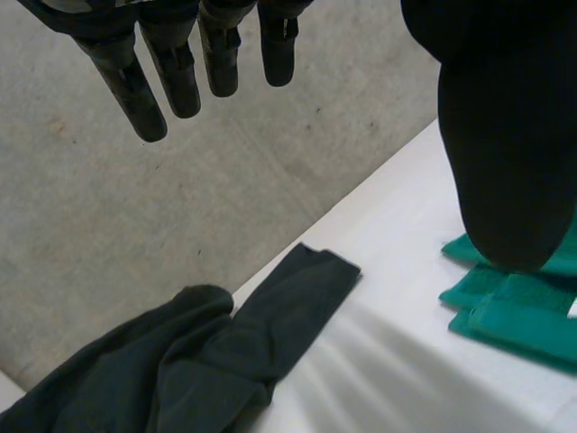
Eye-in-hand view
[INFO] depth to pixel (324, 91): 68.7 cm
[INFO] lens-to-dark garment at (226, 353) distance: 31.8 cm
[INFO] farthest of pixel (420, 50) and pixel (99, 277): Pixel (420, 50)
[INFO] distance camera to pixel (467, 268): 27.3 cm
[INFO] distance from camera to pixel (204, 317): 39.2 cm
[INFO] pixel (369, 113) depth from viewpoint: 71.3 cm
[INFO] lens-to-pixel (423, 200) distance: 43.1 cm
